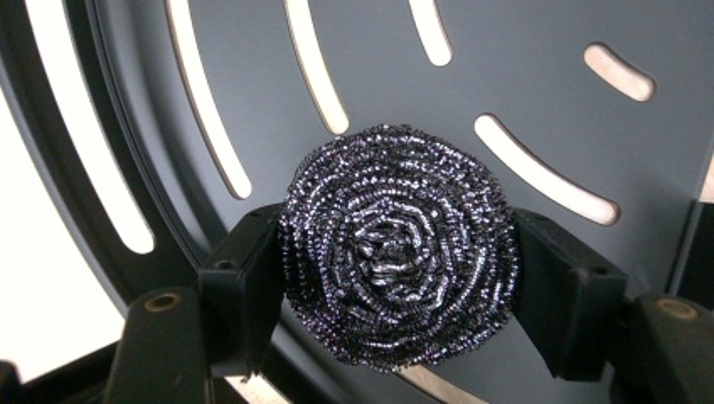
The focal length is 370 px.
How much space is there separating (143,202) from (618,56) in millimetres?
168

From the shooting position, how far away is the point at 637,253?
0.122 m

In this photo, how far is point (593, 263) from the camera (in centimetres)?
6.8

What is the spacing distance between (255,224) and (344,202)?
0.023 m

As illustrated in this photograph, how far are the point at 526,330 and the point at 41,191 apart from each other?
0.552ft

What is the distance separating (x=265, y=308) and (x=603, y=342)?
0.218ft

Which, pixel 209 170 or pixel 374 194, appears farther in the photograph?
pixel 209 170

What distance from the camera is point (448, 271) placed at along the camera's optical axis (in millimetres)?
81

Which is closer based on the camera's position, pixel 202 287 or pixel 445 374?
pixel 202 287

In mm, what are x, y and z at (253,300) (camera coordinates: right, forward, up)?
(-20, 71, -19)

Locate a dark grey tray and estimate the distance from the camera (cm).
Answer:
(539, 58), 11.9 cm

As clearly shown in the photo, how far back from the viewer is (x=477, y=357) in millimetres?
129

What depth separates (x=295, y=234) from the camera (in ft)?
0.275

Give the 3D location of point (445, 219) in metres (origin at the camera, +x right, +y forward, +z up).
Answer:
(0.019, 0.080, -0.004)

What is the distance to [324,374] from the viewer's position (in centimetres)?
13.2

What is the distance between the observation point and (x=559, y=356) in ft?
0.232

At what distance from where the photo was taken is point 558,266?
72 millimetres
